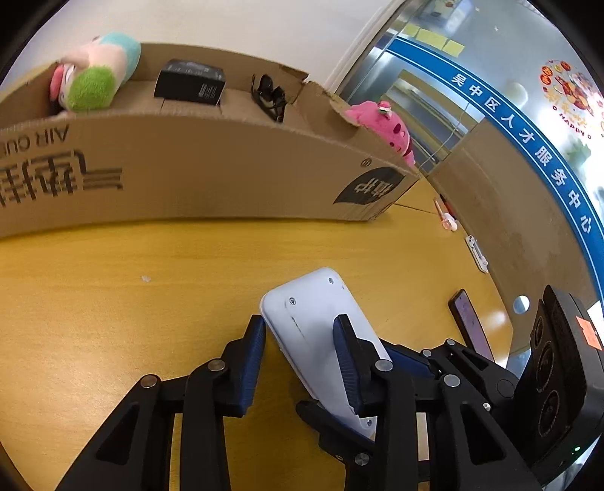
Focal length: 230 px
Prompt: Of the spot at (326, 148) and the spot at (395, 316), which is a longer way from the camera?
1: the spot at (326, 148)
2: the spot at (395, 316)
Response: 2

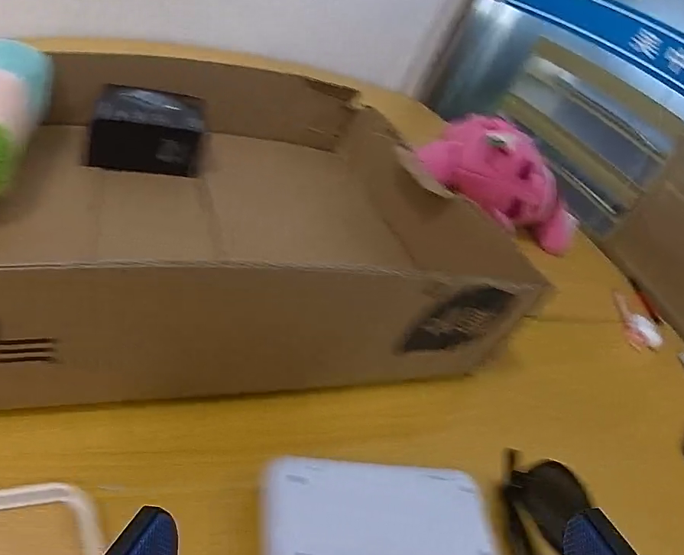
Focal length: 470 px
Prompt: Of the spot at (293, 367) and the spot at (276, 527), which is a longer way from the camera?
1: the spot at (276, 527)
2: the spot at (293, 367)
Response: 2

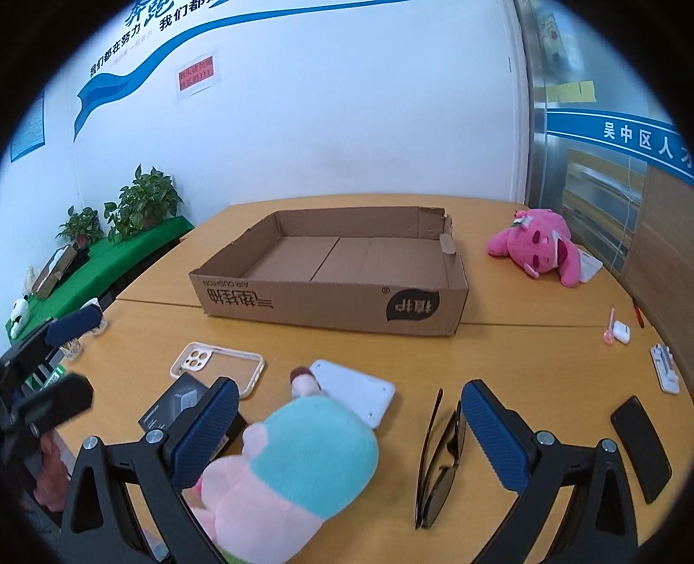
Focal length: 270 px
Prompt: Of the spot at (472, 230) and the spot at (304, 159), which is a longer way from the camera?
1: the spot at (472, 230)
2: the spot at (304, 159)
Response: 2

